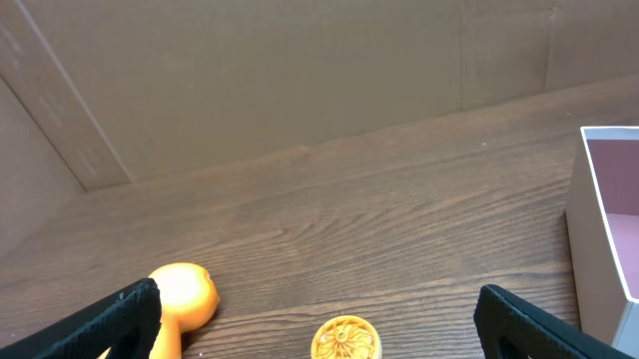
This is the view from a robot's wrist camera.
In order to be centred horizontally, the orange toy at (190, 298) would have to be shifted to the right.
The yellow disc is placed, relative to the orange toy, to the right in this shot.
